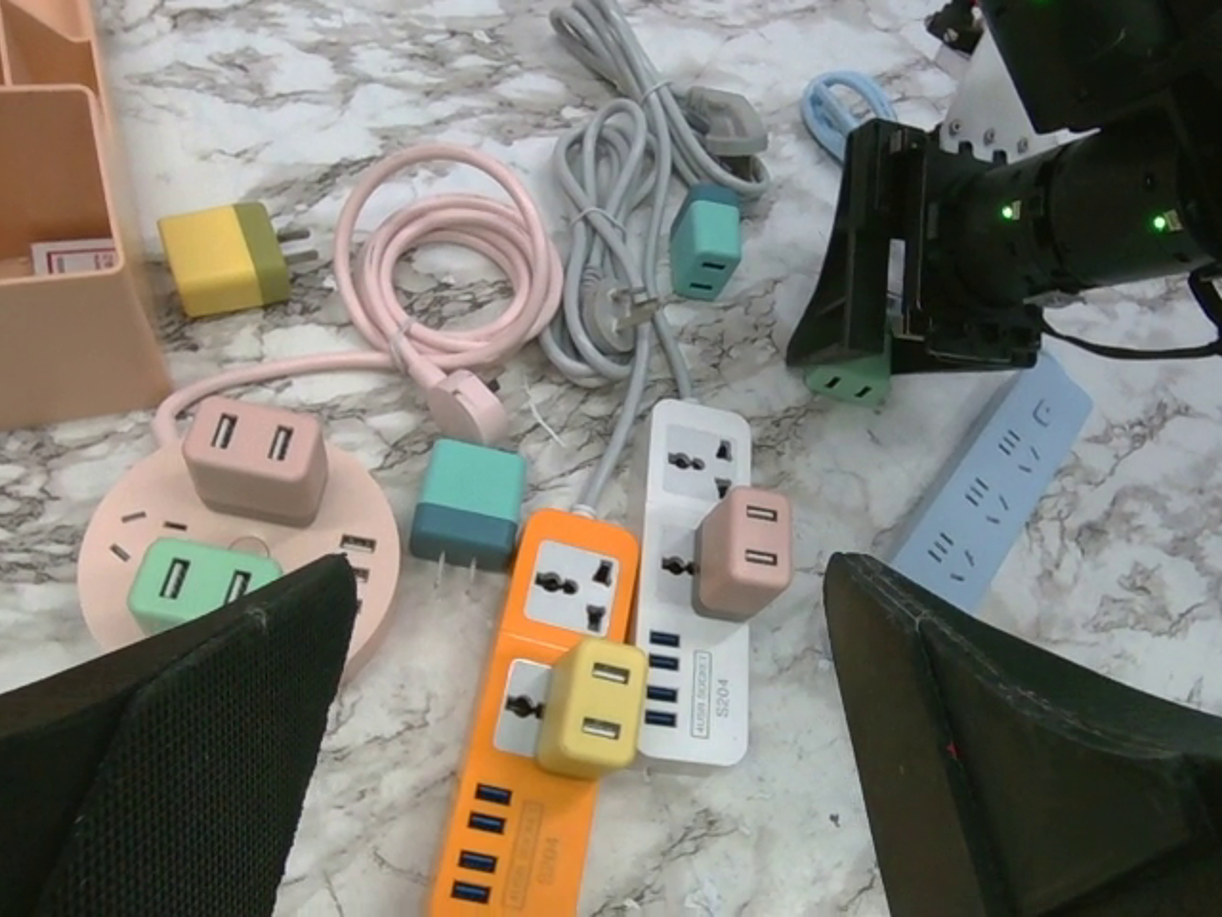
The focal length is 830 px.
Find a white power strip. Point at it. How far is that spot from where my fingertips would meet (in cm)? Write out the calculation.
Where the fingertips would meet: at (589, 571), depth ≈ 14.9 cm
White power strip: at (692, 463), depth ≈ 37.0 cm
Forward = object depth − fingertip depth = 37.0 − 14.9 = 22.1 cm
Right of the fingertips ≈ 3.5 cm
Down from the fingertips ≈ -2.1 cm
Straight-line distance = √(forward² + right² + down²) = √(22.1² + 3.5² + (-2.1)²) = 22.5 cm
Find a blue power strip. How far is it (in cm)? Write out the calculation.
Pixel: (995, 478)
Edge pixels: (956, 453), (1037, 501)
Size in pixels = √((1037 − 956)² + (501 − 453)²) = 94 px
Physical size ≈ 4.8 cm
Depth = focal length × physical size ÷ size in pixels = 830 × 4.8 ÷ 94 = 42.4 cm
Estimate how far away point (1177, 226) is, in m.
0.263
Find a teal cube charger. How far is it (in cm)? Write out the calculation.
Pixel: (703, 239)
Edge pixels: (706, 184), (706, 298)
Size in pixels = 298 − 184 = 114 px
Physical size ≈ 5.8 cm
Depth = focal length × physical size ÷ size in pixels = 830 × 5.8 ÷ 114 = 42.2 cm
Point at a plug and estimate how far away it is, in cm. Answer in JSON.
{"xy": [254, 447], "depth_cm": 27.0}
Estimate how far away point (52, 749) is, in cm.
7.0
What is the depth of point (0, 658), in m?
0.289
